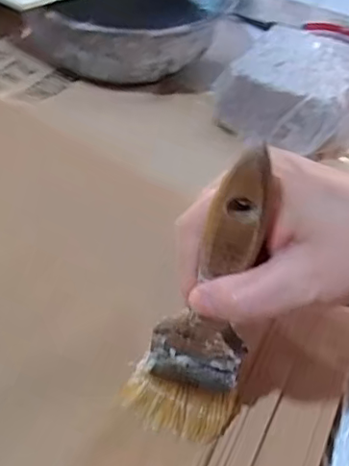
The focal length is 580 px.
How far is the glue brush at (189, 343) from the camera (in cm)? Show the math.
Edges: (268, 149), (145, 419)
True span parallel to the image plane ≈ 13.2 cm
Apparent span = sqrt((268 - 145)^2 + (419 - 149)^2) = 297 px
Distance = focal length * true span / apparent span = 580 * 13.2 / 297 = 25.8 cm
